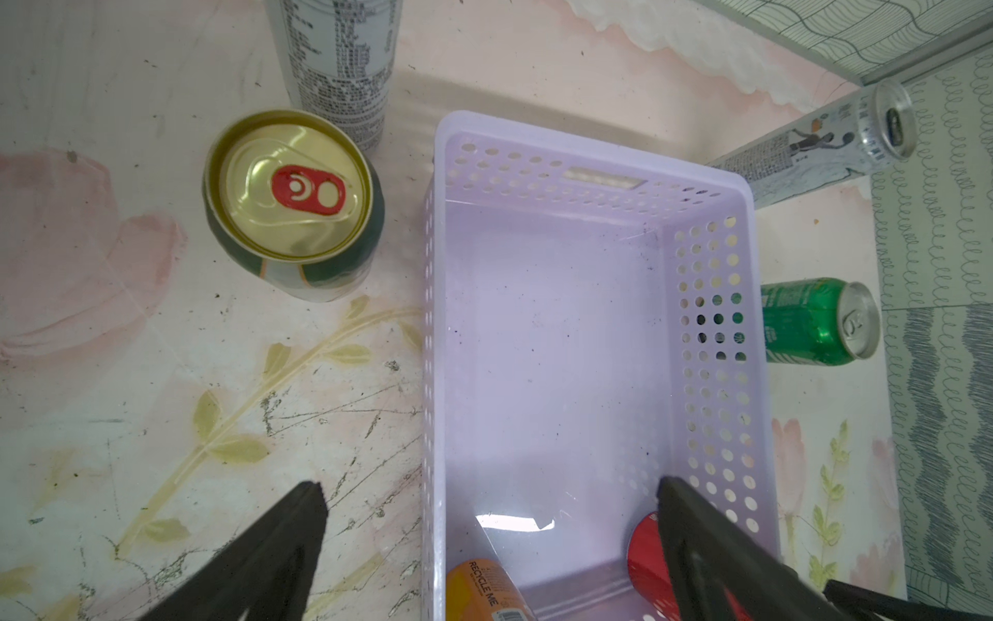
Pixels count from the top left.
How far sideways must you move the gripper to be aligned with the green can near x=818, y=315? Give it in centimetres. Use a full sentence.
Centering the tool tip on the green can near x=818, y=315 calls for a sideways translation of 24.5 centimetres to the right.
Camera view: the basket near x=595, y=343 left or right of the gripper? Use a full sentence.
For alignment with the basket near x=595, y=343, the direction of travel is right.
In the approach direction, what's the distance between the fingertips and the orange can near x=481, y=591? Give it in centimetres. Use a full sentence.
Moving straight along its axis, the tool tip reaches the level of the orange can near x=481, y=591 after 5.3 centimetres.
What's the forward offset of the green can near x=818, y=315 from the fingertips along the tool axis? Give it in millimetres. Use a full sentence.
The green can near x=818, y=315 lies ahead of the gripper tips, along the gripper axis, by 164 millimetres.
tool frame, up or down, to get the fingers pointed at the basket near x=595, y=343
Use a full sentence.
To aim directly at the basket near x=595, y=343, the end effector must shift, in its own frame, down.
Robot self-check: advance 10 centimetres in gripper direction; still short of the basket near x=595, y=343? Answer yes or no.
yes
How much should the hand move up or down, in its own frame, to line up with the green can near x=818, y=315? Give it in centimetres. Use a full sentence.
In gripper coordinates, the vertical correction needed to align with the green can near x=818, y=315 is 3.7 centimetres down.
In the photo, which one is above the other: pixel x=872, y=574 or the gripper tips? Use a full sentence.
In the photo, the gripper tips are above pixel x=872, y=574.
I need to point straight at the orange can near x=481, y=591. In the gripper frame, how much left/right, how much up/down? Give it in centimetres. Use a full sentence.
Aligning the claw with the orange can near x=481, y=591 in the gripper frame takes 0.5 centimetres to the left and 15.4 centimetres down.
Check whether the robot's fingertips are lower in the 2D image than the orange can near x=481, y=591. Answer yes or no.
No.
